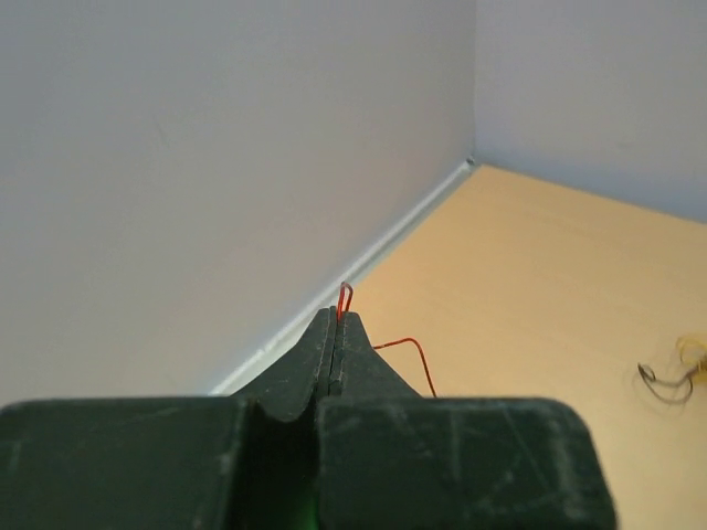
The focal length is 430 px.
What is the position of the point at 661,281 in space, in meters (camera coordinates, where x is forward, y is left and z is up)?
(0.562, -0.400, -0.013)

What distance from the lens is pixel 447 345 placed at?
55.4cm

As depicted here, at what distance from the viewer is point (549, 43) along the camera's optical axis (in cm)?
63.4

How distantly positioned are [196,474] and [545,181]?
33.26 inches

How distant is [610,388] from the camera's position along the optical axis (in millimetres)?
476

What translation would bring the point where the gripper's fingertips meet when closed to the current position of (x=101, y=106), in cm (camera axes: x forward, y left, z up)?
(20.0, 20.3, 15.1)

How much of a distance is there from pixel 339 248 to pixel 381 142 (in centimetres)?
16.7

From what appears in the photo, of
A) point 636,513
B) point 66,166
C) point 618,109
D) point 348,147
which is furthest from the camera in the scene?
point 618,109

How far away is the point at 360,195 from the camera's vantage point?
64.3 centimetres

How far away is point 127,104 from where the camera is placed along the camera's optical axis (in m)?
0.363

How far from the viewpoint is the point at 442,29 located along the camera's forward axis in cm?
62.9

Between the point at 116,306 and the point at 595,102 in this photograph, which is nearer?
the point at 116,306

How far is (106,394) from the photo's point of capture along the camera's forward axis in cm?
45.9

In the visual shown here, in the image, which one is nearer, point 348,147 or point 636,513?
point 636,513

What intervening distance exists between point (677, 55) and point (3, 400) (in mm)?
838

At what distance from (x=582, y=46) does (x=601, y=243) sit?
0.281 metres

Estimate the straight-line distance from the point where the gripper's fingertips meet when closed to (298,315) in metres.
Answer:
0.496

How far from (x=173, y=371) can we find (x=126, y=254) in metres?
0.169

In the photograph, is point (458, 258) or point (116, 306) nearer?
point (116, 306)

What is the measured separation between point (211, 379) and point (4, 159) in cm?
34.1

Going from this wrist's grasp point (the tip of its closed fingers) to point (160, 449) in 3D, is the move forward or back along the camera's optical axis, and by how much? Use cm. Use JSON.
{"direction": "back", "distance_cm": 11.7}

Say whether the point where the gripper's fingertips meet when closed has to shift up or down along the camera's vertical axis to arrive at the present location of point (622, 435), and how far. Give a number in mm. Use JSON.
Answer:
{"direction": "down", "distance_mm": 153}

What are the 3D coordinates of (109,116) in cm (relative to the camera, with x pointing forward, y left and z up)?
(35.7, 20.6, 12.9)

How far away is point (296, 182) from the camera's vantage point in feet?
1.771

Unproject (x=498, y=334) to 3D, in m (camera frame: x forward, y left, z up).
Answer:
(0.552, -0.182, -0.080)

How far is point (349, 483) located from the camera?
3.1 cm

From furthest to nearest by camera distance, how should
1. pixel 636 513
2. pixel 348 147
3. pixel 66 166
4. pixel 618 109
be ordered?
pixel 618 109, pixel 348 147, pixel 636 513, pixel 66 166
